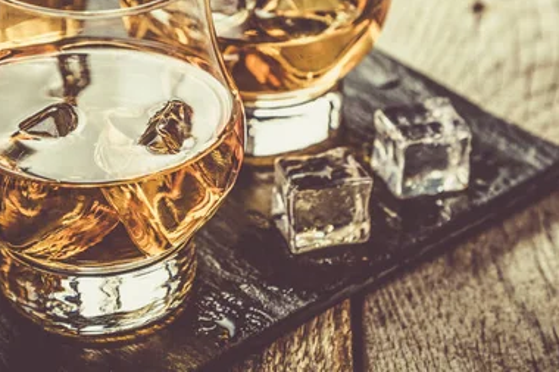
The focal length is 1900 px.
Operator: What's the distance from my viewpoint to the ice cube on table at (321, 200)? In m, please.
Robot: Approximately 0.550 metres.
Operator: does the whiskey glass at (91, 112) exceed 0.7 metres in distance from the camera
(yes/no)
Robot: no
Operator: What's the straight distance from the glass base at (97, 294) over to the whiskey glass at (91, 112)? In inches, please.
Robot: Around 1.9 inches.
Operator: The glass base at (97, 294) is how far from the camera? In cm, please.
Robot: Looks like 51.0 centimetres.
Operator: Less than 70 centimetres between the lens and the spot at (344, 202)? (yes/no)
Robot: yes
